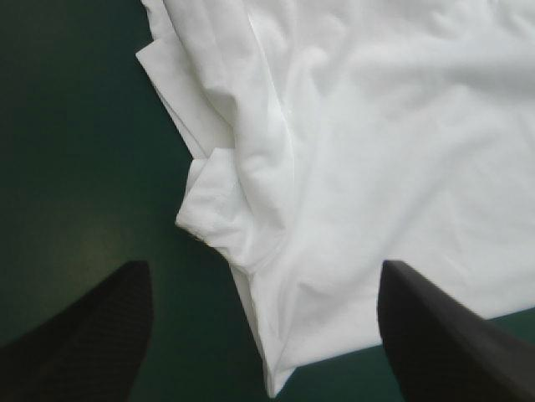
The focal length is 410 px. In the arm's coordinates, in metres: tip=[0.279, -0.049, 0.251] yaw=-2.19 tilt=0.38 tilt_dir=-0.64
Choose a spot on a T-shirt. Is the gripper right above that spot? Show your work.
T-shirt: pixel (376, 117)
Where the gripper would land: (265, 231)
Offset right in the image ≈ 0.081 m
Offset up in the image ≈ 0.077 m
Image right, in the arm's axes = (cos(yaw), sin(yaw)) = (cos(-2.19), sin(-2.19)) = (-0.580, -0.814)
Image up, in the arm's axes = (-sin(yaw), cos(yaw)) = (0.814, -0.580)
Move = offset right × image right + offset up × image up = 0.081 × (-0.580, -0.814) + 0.077 × (0.814, -0.580) = (0.016, -0.111) m
Target = tip + move = (0.279, -0.049) + (0.016, -0.111) = (0.295, -0.160) m
Distance to move = √(0.016² + (-0.111)²) = 0.112 m
Lined up (within 0.02 m)? 0.112 ≥ 0.02, so no
